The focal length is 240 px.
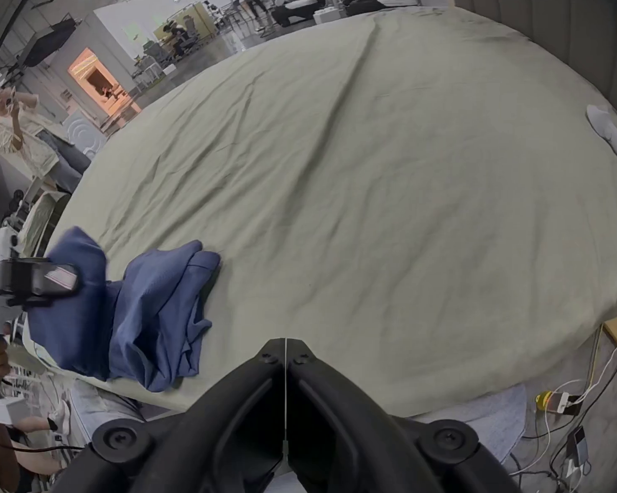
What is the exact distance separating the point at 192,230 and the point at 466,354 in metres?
0.328

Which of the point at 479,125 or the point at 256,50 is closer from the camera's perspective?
the point at 479,125

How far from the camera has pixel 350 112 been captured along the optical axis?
0.309 meters

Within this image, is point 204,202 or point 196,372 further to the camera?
point 204,202

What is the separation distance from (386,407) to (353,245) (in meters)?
0.139

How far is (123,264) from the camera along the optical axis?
0.312 m

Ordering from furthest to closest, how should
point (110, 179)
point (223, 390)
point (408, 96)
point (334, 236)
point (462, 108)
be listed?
1. point (110, 179)
2. point (408, 96)
3. point (462, 108)
4. point (334, 236)
5. point (223, 390)

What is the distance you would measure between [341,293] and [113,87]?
27.972 ft

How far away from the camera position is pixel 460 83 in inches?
11.07

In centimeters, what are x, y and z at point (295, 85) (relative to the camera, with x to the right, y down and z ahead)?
(-1.9, -32.3, 40.6)

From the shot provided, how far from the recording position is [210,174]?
33.8cm

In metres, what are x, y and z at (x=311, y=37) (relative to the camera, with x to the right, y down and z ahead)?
(0.029, -0.689, 0.587)

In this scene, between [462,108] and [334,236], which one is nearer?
[334,236]

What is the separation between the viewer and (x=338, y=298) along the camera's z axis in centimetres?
19.6

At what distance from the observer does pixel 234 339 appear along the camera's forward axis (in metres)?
0.203

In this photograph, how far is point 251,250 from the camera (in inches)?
9.59

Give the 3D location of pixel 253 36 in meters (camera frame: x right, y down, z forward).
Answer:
(-0.850, -3.671, 2.988)

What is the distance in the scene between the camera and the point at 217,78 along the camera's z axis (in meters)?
0.630

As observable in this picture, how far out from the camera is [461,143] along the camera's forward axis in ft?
0.754

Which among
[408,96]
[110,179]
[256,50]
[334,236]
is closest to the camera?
[334,236]

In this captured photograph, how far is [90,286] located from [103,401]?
10.08 inches

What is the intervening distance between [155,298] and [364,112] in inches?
13.94

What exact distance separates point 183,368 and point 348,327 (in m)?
0.164
